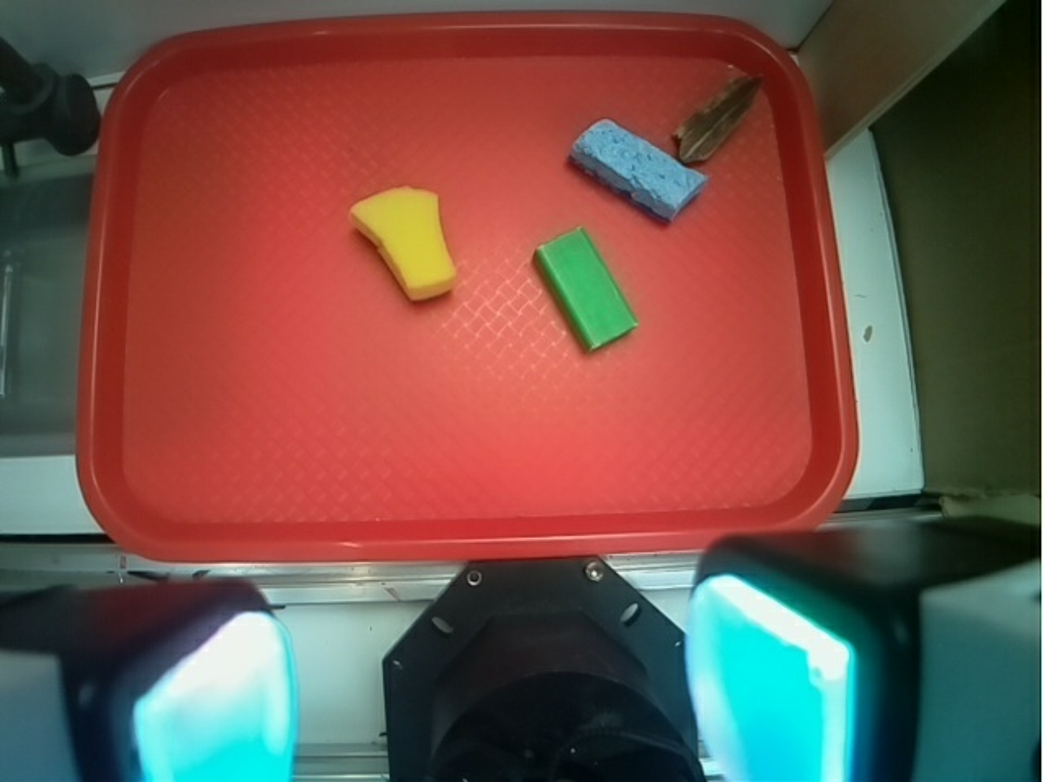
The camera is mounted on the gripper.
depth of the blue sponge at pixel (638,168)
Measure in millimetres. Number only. 296
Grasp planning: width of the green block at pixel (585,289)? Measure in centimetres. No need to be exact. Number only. 3
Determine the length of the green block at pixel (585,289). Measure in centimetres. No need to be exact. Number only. 6
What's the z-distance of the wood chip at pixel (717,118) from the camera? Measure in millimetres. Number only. 307
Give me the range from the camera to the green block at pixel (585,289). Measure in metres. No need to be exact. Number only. 0.29
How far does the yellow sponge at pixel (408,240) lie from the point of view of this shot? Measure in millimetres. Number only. 289
